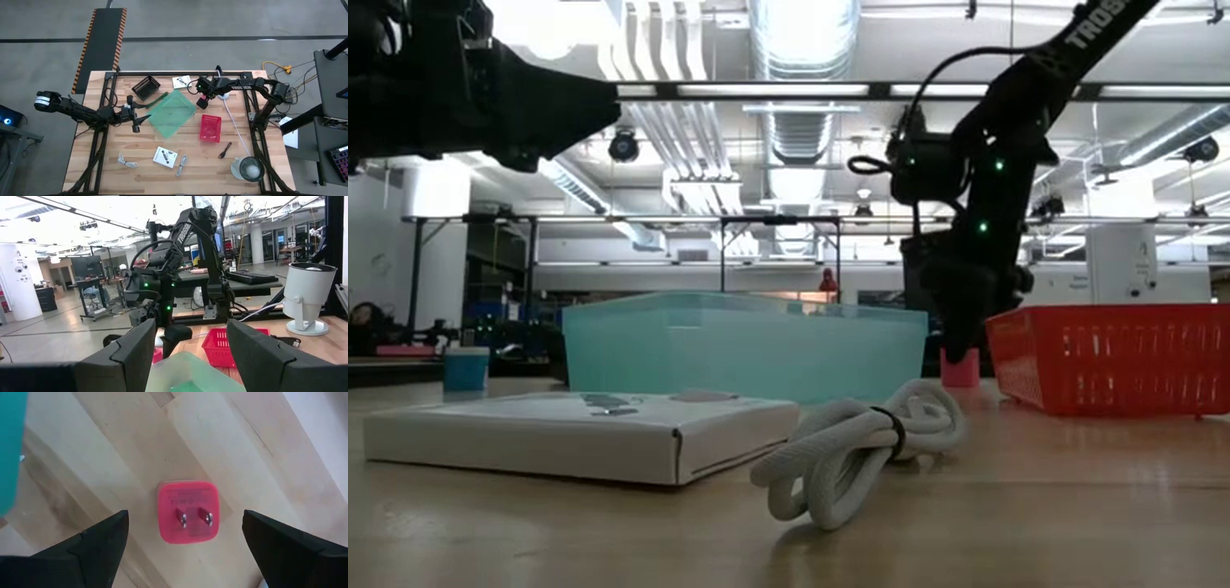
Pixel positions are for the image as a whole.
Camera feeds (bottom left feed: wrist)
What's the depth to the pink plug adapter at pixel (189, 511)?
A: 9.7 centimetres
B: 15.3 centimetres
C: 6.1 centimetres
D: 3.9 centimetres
A

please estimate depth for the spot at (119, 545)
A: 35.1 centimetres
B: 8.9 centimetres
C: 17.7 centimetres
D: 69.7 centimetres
B

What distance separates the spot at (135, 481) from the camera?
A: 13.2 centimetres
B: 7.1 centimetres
A

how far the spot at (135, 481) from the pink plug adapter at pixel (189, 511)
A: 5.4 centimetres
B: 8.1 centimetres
A

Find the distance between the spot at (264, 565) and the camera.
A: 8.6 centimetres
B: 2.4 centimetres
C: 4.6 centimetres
A

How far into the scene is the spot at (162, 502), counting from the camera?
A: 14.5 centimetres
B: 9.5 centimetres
B

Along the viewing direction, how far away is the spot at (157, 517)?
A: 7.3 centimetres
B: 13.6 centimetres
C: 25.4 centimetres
B

